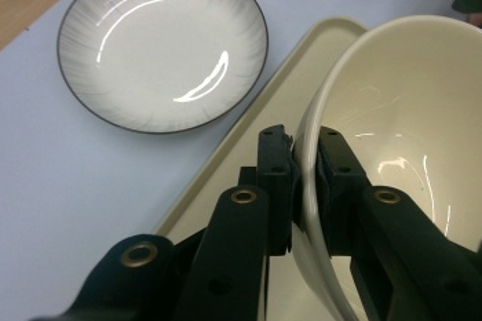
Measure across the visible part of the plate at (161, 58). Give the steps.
Actual span ~ 16.9 cm
Edges: (61, 66), (262, 66)
Span in pixels = 262 - 61 = 201 px
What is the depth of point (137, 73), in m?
0.280
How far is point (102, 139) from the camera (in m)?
0.266
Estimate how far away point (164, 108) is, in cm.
27.0
